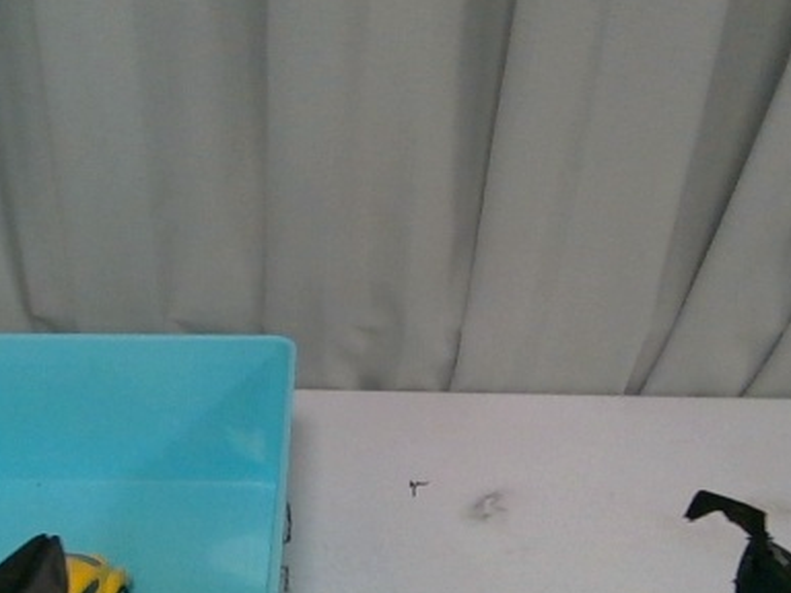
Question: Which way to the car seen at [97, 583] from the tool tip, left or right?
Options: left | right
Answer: left

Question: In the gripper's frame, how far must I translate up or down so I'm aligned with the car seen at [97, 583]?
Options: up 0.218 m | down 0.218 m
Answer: down 0.218 m

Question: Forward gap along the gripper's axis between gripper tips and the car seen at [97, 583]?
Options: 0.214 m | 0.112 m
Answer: 0.214 m

